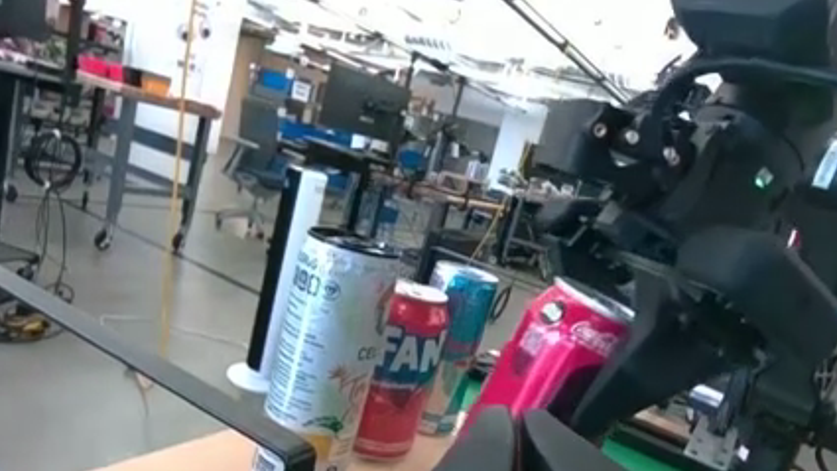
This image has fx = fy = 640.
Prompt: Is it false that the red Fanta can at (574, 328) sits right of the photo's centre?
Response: no

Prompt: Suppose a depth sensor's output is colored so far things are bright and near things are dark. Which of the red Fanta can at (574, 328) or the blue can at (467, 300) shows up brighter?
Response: the blue can

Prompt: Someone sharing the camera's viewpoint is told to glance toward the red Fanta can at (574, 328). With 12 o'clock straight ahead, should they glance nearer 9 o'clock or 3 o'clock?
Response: 3 o'clock

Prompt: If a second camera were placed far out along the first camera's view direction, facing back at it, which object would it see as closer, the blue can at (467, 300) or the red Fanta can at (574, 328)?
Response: the blue can

